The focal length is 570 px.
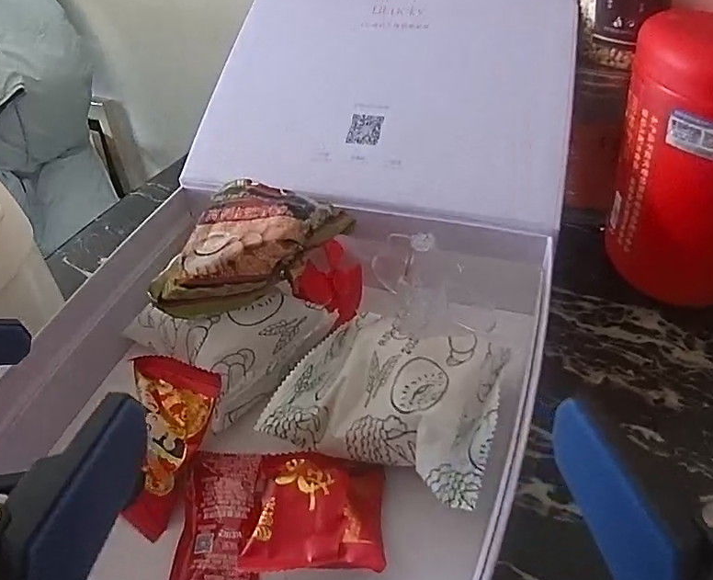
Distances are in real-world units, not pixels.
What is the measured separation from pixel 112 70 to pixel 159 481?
81.0 centimetres

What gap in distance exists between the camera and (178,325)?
268mm

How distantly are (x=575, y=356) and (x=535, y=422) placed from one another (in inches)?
1.96

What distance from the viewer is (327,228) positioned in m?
0.279

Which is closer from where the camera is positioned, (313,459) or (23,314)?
(313,459)

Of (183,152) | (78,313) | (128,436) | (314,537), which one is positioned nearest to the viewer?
(128,436)

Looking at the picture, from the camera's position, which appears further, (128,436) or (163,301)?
(163,301)

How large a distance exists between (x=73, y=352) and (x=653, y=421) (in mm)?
299

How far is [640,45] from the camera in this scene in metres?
0.250

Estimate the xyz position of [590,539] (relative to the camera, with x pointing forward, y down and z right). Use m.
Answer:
(0.211, 0.108, 0.099)

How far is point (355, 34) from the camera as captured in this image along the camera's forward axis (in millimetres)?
332

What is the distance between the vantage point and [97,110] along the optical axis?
916mm

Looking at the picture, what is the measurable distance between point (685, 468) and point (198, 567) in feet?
0.728

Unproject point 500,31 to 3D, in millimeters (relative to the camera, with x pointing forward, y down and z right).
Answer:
(304, -152, 87)

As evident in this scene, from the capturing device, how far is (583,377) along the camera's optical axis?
27.5 cm

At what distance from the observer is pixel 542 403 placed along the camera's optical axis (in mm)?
267

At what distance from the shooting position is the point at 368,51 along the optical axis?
0.324 metres

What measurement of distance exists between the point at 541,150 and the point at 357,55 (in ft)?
0.424

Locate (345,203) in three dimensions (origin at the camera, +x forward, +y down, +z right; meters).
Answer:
(0.303, -0.046, -0.006)

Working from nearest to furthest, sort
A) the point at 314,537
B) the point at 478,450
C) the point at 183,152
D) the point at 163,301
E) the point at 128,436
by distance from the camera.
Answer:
1. the point at 128,436
2. the point at 314,537
3. the point at 478,450
4. the point at 163,301
5. the point at 183,152

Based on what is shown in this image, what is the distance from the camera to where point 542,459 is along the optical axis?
24.5cm

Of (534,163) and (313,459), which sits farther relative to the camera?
(534,163)

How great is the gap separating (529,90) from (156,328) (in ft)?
0.786
